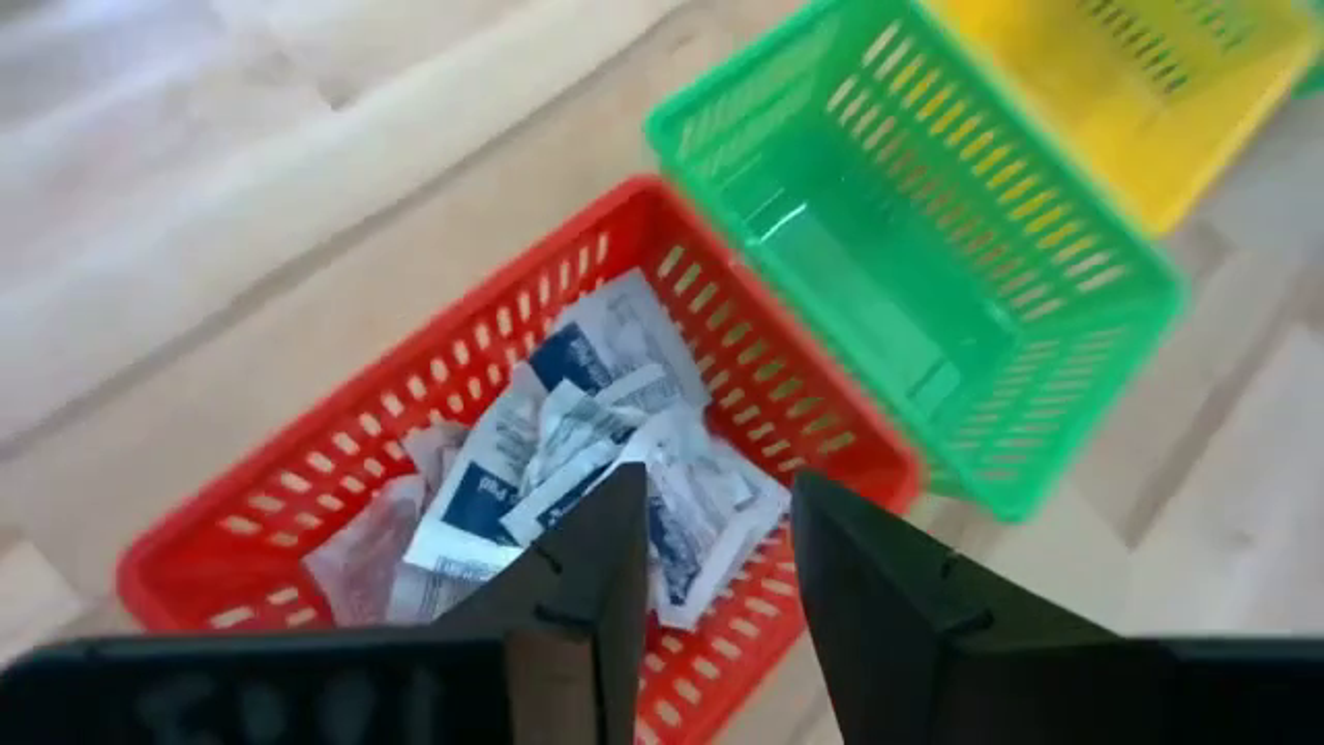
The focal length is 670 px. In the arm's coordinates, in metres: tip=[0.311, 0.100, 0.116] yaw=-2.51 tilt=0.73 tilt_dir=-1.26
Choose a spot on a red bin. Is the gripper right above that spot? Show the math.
Red bin: at (311, 518)
Spot straight below the gripper: (607, 552)
Error right in the image ≈ -0.082 m
Error up in the image ≈ 0.006 m
Image right, in the arm's axes = (cos(yaw), sin(yaw)) = (cos(-2.51), sin(-2.51)) = (-0.807, -0.590)
Image up, in the arm's axes = (-sin(yaw), cos(yaw)) = (0.590, -0.807)
Move = error right × image right + error up × image up = -0.082 × (-0.807, -0.590) + 0.006 × (0.590, -0.807) = (0.070, 0.044) m
Goal = tip + move = (0.311, 0.100) + (0.070, 0.044) = (0.381, 0.144) m
Distance to move = √(0.070² + 0.044²) = 0.083 m
Lined up (within 0.02 m)? 0.083 ≥ 0.02, so no
